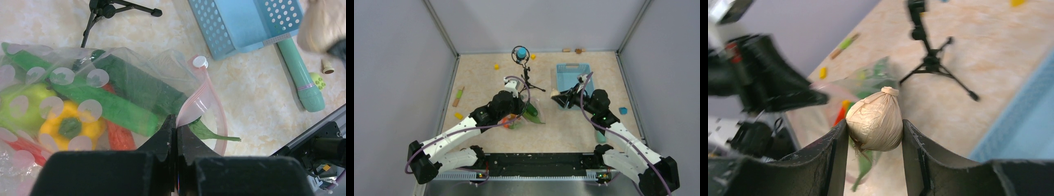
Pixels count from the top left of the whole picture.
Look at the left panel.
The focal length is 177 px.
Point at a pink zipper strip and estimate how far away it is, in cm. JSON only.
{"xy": [204, 98], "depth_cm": 13.7}
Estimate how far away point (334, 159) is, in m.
0.383
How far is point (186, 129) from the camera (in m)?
0.113
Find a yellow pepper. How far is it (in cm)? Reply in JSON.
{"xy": [71, 124], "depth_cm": 19.5}
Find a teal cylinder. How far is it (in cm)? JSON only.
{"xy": [302, 77], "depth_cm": 42.7}
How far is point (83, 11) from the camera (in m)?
0.314
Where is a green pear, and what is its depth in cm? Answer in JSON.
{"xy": [18, 110], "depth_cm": 19.6}
